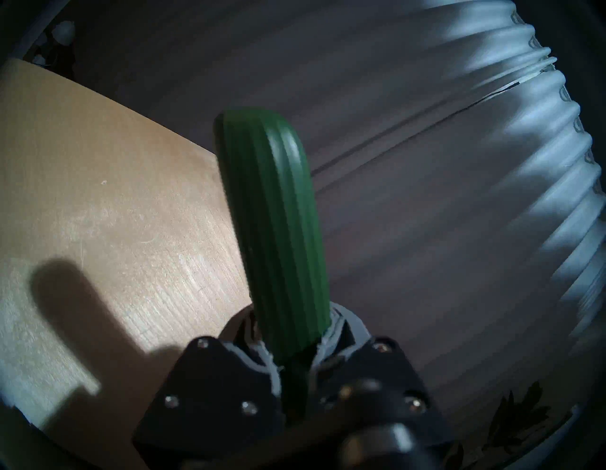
Prompt: what depth is the surface at (223,99) at
[a] 973mm
[b] 1804mm
Response: a

Prompt: depth from camera for the surface at (291,319)
[a] 81mm
[b] 198mm
[c] 127mm
Response: a

Prompt: How far does the surface at (301,309) lie from the point of view of this shot?
[a] 81mm
[b] 131mm
[c] 50mm
[d] 211mm
Response: a

Prompt: Please report the distance between the lens and the surface at (235,144).
[a] 64mm
[b] 30mm
[c] 14mm
Response: a

Prompt: What distance is there between the surface at (291,319) and the surface at (235,144)?
[a] 214mm
[b] 402mm
[c] 114mm
[d] 60mm
Response: d

Prompt: Which is the more faraway one, the surface at (396,190) or the surface at (342,317)?
[a] the surface at (342,317)
[b] the surface at (396,190)
Response: b

Prompt: Compute the depth of the surface at (478,202) in camera coordinates.
[a] 325mm
[b] 1004mm
[c] 474mm
[d] 689mm
Response: b

Prompt: How far does the surface at (301,309) sit from the surface at (396,190)?
[a] 1574mm
[b] 1049mm
Response: b

